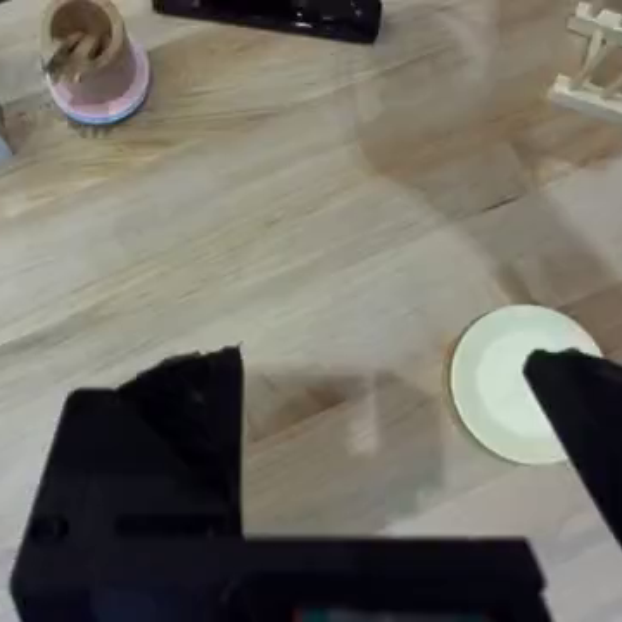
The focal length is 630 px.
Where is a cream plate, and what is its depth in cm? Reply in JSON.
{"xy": [503, 384], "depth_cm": 45.7}
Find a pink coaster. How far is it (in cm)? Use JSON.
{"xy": [107, 106], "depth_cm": 48.2}
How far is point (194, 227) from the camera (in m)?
0.483
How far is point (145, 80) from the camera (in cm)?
49.0
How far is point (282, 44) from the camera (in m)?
0.514
